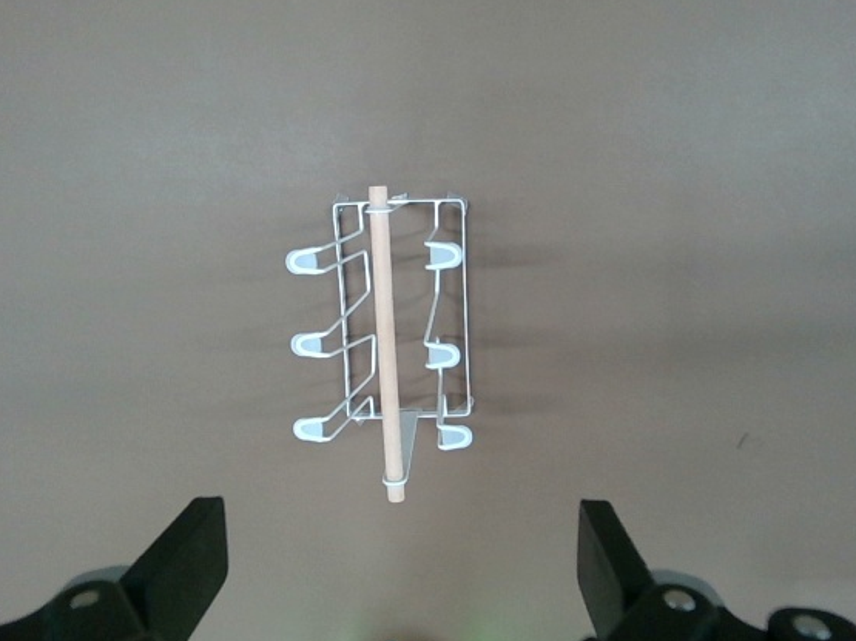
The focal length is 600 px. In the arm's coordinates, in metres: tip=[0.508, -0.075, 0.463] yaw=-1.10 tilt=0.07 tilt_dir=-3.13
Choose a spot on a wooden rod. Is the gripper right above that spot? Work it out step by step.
Wooden rod: pixel (378, 191)
Spot straight below the gripper: (444, 301)
Error right in the picture ≈ -0.041 m
Error up in the picture ≈ 0.105 m
Picture right, in the arm's axes = (cos(yaw), sin(yaw)) = (cos(-1.10), sin(-1.10)) = (0.454, -0.891)
Picture up, in the arm's axes = (-sin(yaw), cos(yaw)) = (0.891, 0.454)
Move = error right × picture right + error up × picture up = -0.041 × (0.454, -0.891) + 0.105 × (0.891, 0.454) = (0.075, 0.084) m
Goal = tip + move = (0.508, -0.075) + (0.075, 0.084) = (0.583, 0.009) m
Distance to move = √(0.075² + 0.084²) = 0.113 m
Lined up (within 0.02 m)? 0.113 ≥ 0.02, so no
